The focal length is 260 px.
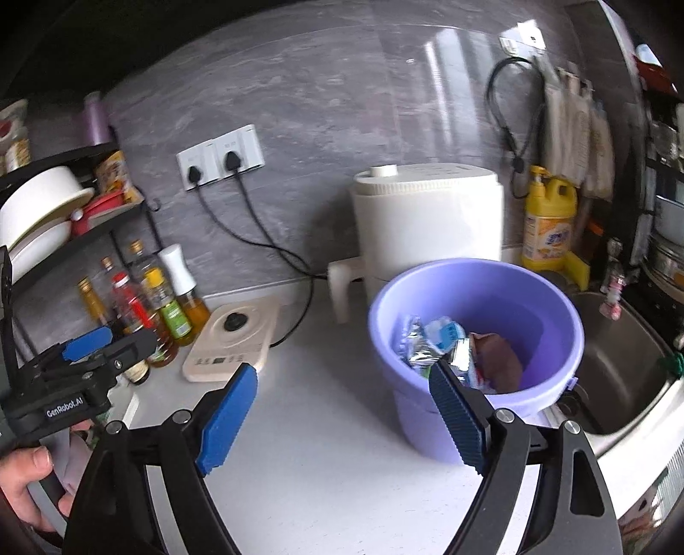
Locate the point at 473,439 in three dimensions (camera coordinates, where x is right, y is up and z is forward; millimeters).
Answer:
(42, -47, 67)

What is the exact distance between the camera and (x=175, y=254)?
45.7 cm

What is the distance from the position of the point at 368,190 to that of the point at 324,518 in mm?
373

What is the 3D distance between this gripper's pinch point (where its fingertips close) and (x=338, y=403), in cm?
24.2

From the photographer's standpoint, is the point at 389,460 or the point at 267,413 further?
the point at 267,413

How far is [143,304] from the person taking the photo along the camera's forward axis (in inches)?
16.53

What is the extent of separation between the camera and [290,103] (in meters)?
0.38

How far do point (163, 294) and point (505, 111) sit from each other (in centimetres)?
81.3

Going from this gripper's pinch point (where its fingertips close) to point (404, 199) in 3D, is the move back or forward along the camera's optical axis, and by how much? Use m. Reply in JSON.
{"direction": "forward", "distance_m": 0.134}

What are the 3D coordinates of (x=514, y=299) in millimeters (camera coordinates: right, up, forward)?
(196, -8, 252)

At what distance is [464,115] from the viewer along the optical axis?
38.8 cm

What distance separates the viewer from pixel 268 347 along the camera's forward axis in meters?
0.45

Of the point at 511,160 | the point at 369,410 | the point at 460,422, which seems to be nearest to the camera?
the point at 460,422

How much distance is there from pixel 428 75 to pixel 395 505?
66.0cm

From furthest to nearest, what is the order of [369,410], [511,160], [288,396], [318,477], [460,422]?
[511,160] > [288,396] > [369,410] > [318,477] > [460,422]

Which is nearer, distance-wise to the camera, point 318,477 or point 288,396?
point 318,477

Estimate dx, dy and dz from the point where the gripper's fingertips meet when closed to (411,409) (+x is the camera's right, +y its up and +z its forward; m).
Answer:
(0.058, -0.063, 0.074)

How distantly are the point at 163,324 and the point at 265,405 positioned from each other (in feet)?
1.02

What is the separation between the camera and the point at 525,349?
246mm

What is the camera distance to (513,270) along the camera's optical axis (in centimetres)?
24.4

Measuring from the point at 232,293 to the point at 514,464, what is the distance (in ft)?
2.02

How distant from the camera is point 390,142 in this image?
426 millimetres

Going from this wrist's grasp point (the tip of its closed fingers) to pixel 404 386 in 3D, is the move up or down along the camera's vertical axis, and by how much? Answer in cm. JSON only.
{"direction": "down", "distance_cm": 2.6}

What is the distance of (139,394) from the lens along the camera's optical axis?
0.39 m

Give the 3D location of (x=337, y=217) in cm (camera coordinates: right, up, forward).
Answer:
(-1.0, 14.9, 50.3)

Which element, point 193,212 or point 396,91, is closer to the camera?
point 396,91

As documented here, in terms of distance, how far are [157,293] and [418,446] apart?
542 millimetres
